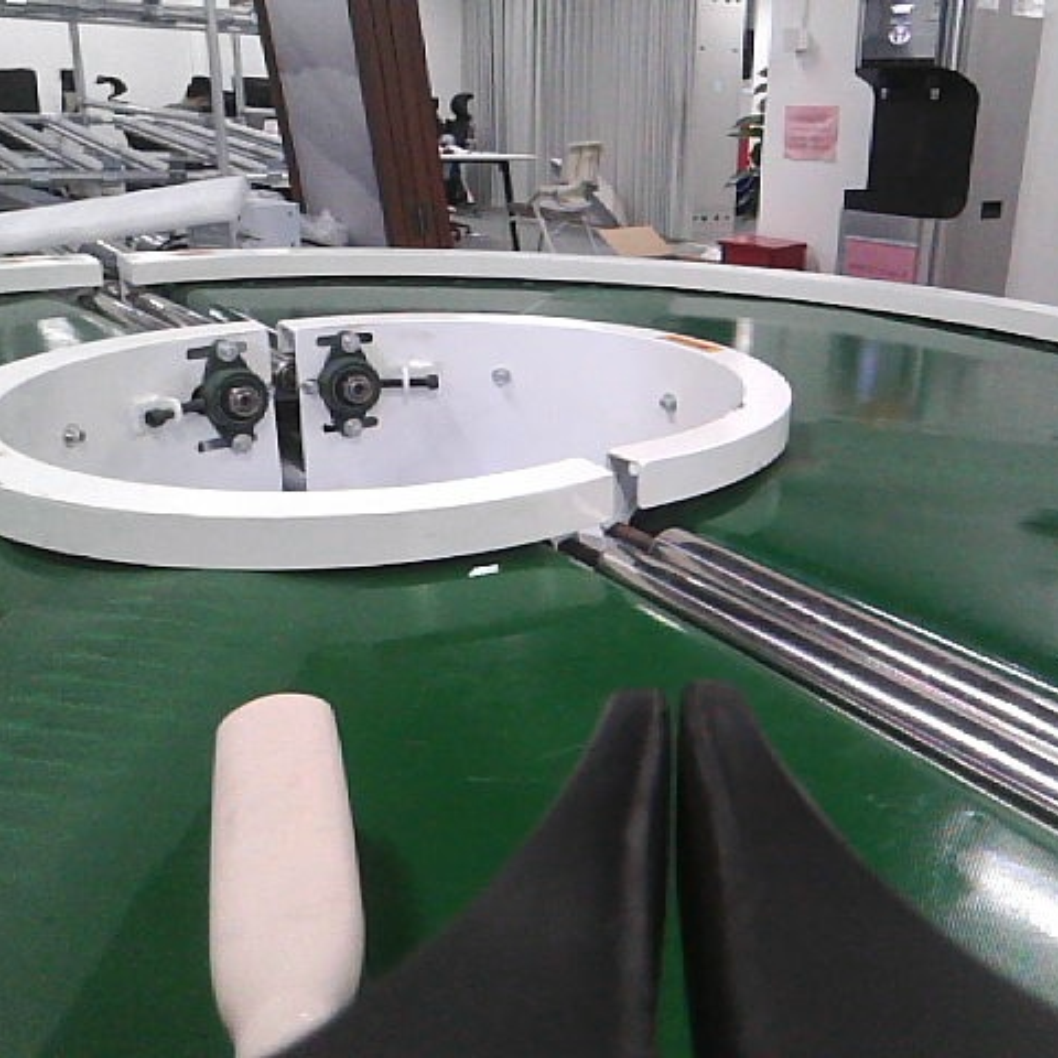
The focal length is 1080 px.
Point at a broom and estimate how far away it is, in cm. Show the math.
Position in the image: (285, 860)
Edge pixels: (210, 876), (358, 876)
Size in the image = 358 - 210 = 148 px
True size ~ 4.0 cm
Distance from the camera = focal length * true size / size in the image = 1080 * 4.0 / 148 = 29.2 cm
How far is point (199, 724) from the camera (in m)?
0.459
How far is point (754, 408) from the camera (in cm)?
81.9
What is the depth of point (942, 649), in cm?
55.2
